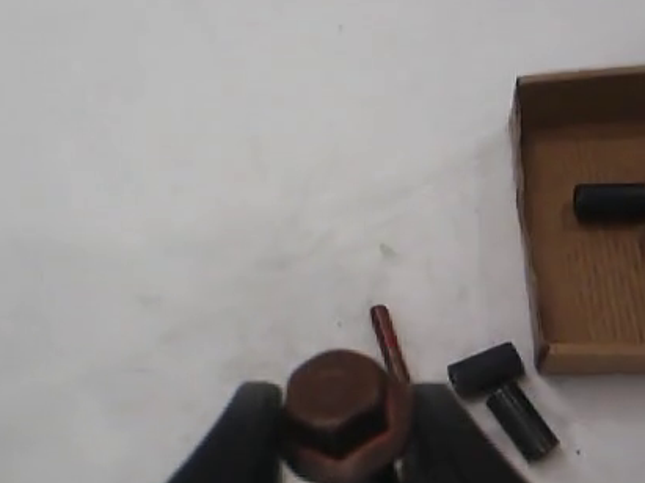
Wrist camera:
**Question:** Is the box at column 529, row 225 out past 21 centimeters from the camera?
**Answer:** Yep.

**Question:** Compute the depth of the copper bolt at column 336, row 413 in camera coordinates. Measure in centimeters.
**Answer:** ~10.6 centimeters.

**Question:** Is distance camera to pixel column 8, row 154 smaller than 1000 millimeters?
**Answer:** Yep.

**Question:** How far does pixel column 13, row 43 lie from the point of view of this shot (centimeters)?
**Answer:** ~50.6 centimeters.

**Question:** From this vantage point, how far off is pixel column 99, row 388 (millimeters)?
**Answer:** ~404 millimeters.

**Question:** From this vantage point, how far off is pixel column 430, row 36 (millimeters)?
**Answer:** ~467 millimeters.

